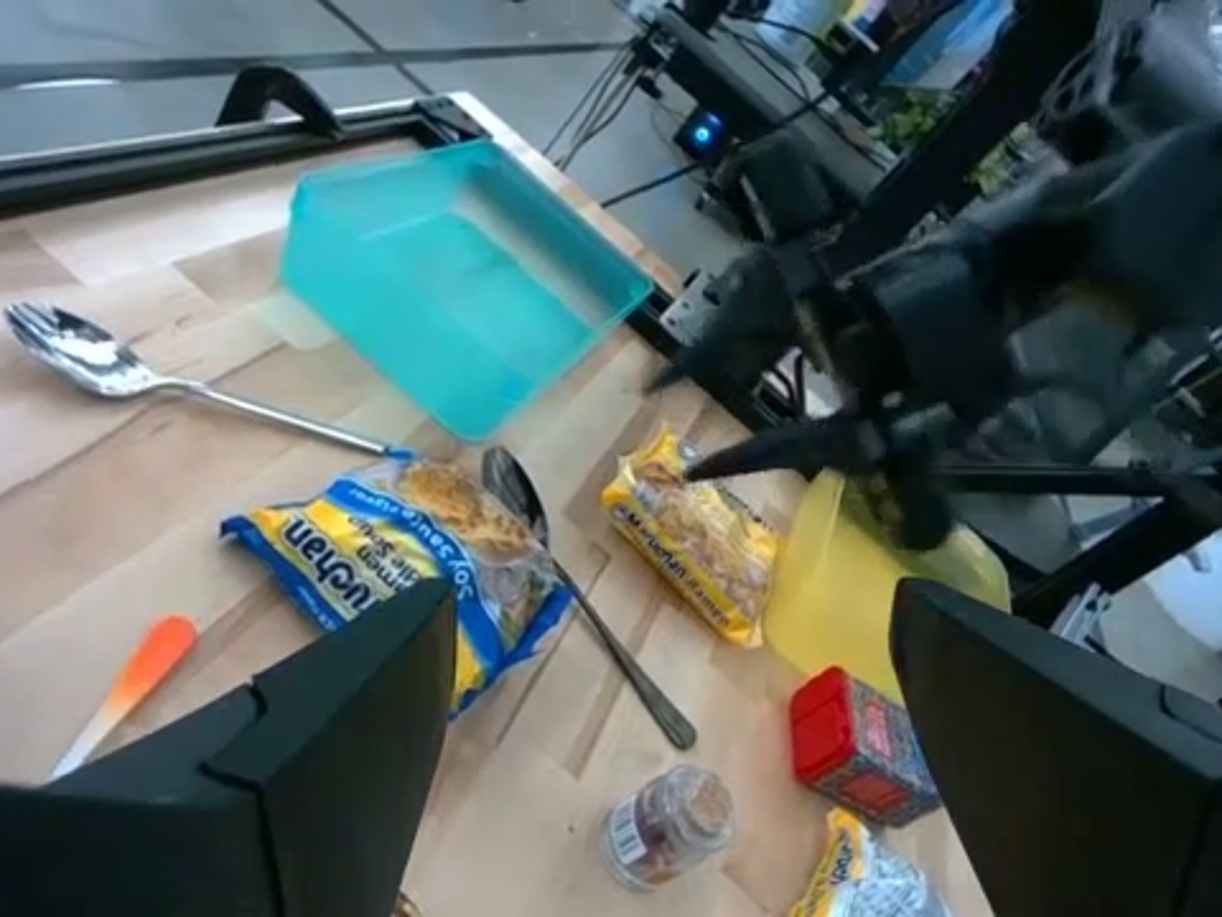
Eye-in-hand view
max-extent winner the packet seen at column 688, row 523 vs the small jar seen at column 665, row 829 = packet
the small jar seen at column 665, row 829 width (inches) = 1.5
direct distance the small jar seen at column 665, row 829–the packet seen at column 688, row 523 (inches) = 8.4
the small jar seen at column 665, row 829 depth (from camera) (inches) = 14.2
